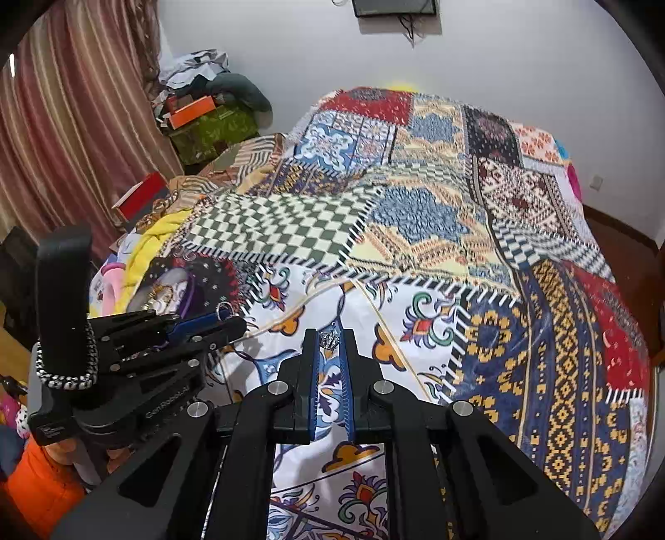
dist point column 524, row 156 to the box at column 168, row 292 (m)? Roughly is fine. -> 0.73 m
